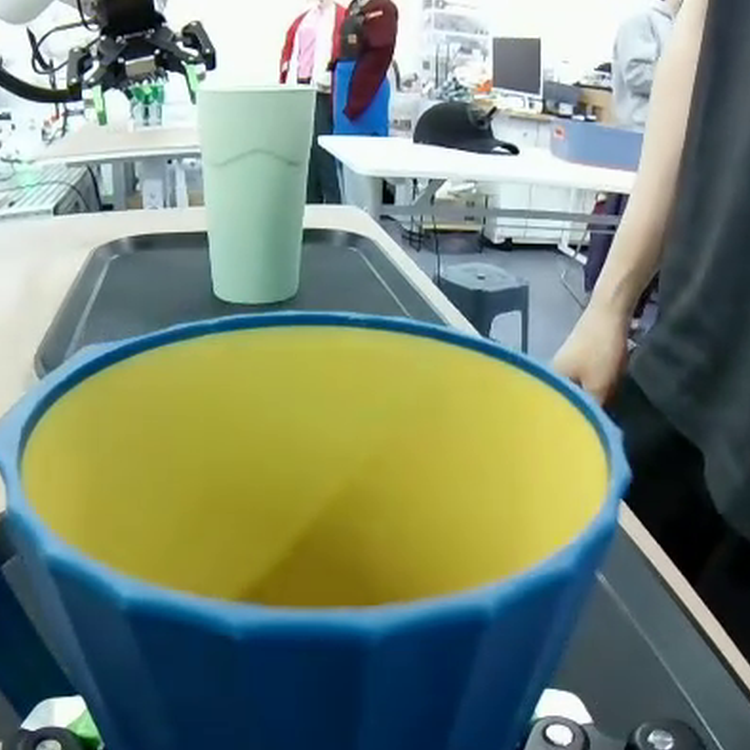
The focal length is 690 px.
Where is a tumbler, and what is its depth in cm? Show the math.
Position in the image: (254, 193)
Opposite edges: (204, 195), (305, 195)
Apparent size = 305 - 204 = 101 px
Actual size ≈ 7.4 cm
Depth = focal length * actual size / apparent size = 690 * 7.4 / 101 = 50.6 cm
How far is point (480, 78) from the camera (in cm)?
436.0
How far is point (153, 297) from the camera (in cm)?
51.8
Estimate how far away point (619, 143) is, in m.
1.439
